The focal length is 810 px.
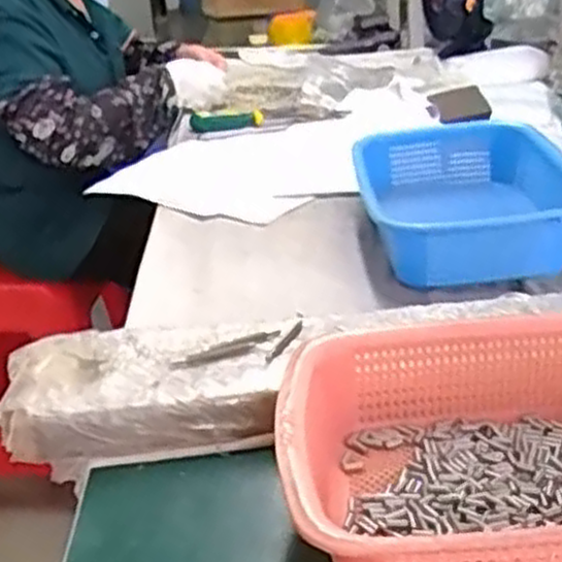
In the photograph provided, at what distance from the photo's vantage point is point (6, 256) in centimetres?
142.0

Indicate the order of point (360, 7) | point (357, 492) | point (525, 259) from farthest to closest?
point (360, 7) > point (525, 259) > point (357, 492)

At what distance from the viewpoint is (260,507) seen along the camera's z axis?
1.581ft

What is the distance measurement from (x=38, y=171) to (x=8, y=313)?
306mm

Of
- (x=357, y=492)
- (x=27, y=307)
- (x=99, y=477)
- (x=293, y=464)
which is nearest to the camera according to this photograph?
(x=293, y=464)

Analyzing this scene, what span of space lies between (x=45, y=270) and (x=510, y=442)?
1.03 meters

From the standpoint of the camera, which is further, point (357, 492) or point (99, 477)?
point (99, 477)

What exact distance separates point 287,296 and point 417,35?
42.07 inches

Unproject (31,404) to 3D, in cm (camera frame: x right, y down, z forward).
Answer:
(-15.9, 8.1, 53.1)

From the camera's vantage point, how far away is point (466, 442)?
51.7cm

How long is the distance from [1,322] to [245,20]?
3.559ft

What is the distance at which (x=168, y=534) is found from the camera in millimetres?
475

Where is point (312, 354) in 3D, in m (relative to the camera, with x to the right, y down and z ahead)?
(0.021, 0.047, 0.516)

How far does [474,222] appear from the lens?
0.68 metres

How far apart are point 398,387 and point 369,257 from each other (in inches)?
11.75

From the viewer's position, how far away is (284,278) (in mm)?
783

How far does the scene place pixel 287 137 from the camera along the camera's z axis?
120.2cm

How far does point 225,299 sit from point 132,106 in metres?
0.61

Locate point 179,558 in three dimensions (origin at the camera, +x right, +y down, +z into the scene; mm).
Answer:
(-58, 159, 455)

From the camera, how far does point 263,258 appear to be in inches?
32.66

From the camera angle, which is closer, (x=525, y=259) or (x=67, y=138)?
(x=525, y=259)

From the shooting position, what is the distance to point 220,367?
1.860 feet

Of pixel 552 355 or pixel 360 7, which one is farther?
pixel 360 7
